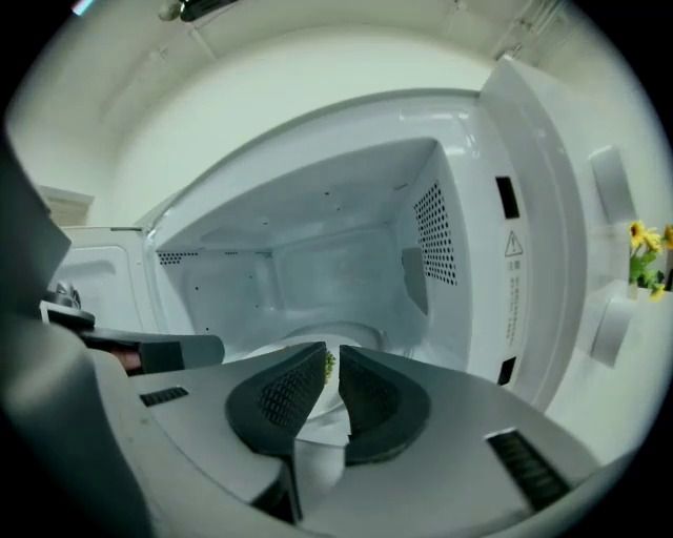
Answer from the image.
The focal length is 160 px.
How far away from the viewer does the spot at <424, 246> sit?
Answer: 13.2 cm.
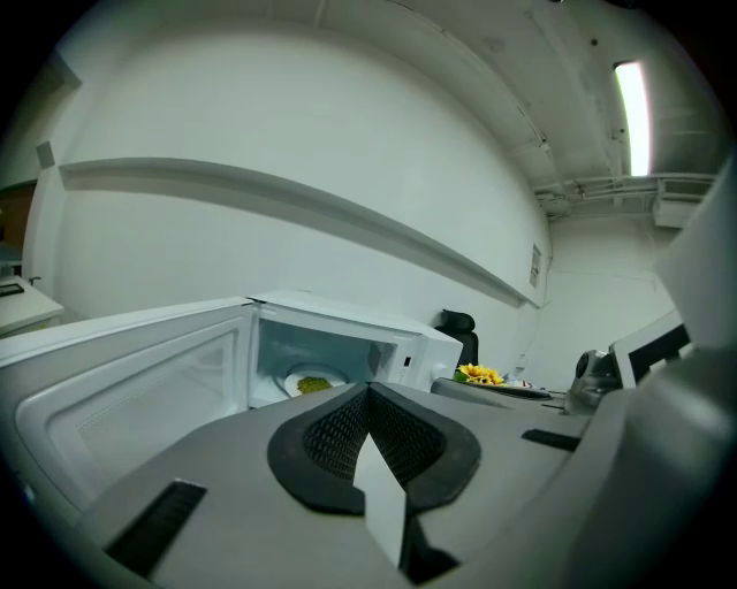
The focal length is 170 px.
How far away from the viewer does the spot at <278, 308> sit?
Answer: 29.4 cm.
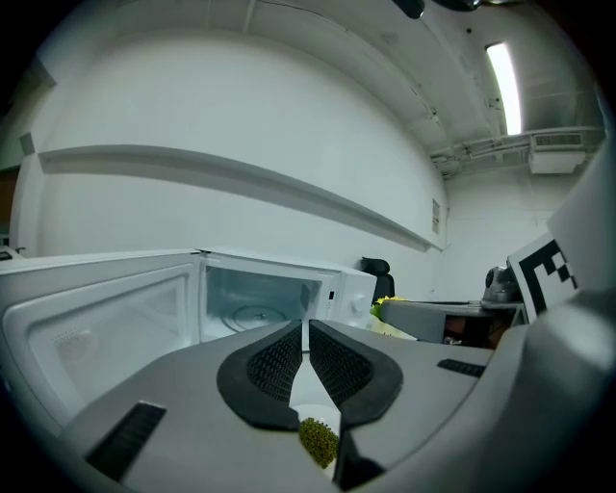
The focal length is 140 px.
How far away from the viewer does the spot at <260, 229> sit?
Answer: 95.9 cm.
